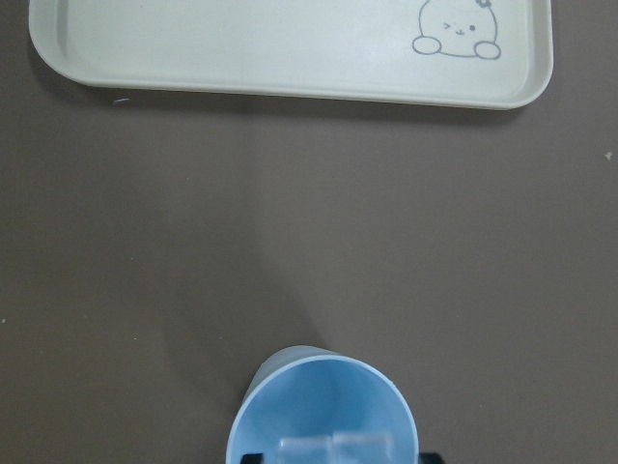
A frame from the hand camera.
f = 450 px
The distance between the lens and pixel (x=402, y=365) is 266 millimeters.
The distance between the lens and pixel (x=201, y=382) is 247 millimeters.
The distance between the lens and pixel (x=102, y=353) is 241 millimeters.
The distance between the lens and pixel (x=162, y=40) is 257 millimeters.
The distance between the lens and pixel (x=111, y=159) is 249 millimeters.
